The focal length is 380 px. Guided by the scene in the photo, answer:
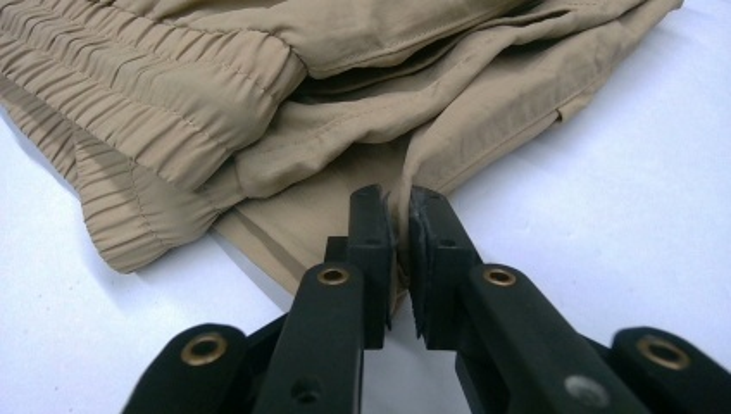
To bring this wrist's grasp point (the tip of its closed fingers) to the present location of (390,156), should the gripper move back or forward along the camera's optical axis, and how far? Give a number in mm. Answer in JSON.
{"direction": "forward", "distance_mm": 36}

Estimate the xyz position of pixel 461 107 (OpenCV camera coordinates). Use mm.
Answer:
(33, -34, 128)

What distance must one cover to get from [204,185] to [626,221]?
0.161 m

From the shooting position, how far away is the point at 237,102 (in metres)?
0.115

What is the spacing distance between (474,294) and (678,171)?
150mm

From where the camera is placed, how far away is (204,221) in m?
0.137

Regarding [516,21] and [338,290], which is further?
[516,21]

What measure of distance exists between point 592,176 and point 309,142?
4.76 inches

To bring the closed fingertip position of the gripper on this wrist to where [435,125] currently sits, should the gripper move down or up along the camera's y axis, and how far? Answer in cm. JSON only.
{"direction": "up", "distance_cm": 3.4}

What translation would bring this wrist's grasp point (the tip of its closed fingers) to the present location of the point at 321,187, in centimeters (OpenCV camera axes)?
(-2.5, -1.4, 2.6)

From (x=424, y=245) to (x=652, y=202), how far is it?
0.126 m

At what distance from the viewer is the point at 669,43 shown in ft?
0.656

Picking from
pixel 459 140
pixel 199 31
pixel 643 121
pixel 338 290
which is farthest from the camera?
pixel 643 121

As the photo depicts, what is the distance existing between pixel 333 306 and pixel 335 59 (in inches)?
4.13

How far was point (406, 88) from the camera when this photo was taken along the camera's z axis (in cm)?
16.5

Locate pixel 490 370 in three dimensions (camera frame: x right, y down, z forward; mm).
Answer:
(22, 29, 66)

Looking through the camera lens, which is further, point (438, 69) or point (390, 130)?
point (438, 69)

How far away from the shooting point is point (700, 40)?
200 millimetres

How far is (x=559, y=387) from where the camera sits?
4.6cm

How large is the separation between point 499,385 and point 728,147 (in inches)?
7.04

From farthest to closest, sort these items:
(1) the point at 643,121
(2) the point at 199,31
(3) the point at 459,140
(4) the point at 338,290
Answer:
(1) the point at 643,121, (2) the point at 199,31, (3) the point at 459,140, (4) the point at 338,290

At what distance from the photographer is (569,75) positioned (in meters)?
0.160

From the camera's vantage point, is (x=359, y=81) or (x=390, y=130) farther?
(x=359, y=81)

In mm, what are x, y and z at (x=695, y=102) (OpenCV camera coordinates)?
(158, -50, 178)

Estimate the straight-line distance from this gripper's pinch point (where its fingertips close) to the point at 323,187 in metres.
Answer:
0.038

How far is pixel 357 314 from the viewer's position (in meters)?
0.061

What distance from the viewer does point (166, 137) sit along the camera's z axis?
11.0cm
